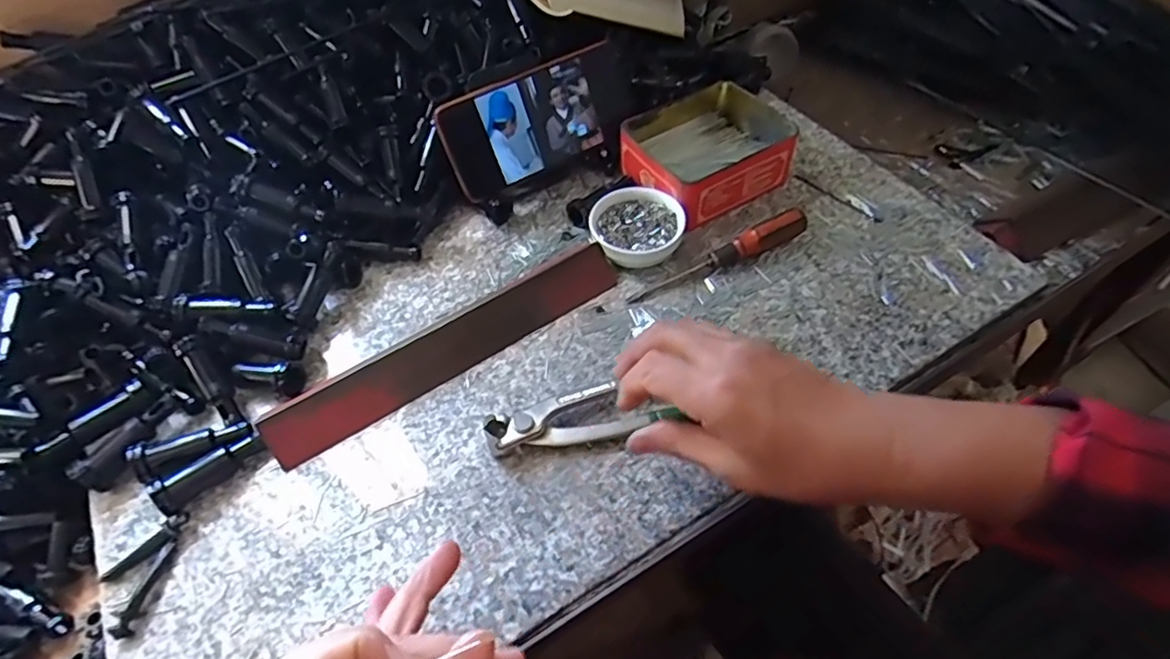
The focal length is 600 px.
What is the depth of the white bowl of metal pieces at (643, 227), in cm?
46.8
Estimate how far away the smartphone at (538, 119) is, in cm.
49.5
